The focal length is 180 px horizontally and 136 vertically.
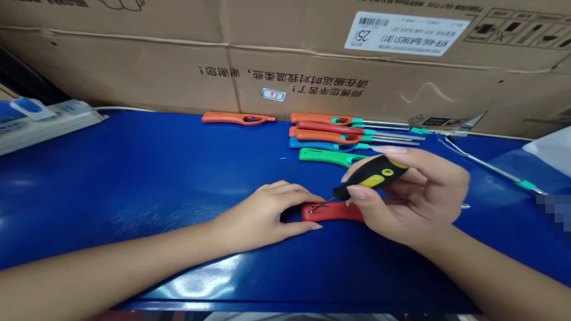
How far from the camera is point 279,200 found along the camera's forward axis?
0.678 ft

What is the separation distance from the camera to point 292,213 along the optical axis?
26.2 cm

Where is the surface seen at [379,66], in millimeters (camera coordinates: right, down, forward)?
(146, -193, 283)

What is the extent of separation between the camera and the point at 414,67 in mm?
282

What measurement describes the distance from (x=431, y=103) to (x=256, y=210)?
0.41m

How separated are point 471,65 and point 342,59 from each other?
192 mm

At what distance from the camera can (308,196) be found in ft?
0.76

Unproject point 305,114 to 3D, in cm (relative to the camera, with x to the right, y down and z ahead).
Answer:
(4.1, -12.7, 38.0)

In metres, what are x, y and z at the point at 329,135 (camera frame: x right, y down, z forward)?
(0.083, -0.061, 0.342)

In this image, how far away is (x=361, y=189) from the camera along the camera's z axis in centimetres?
13.2

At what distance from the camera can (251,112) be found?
398mm

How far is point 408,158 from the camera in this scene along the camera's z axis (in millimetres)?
106

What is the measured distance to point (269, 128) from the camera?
0.40 meters

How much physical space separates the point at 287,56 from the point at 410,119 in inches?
12.30

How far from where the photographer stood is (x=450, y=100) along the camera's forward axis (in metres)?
0.35

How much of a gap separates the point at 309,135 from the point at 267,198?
0.18m
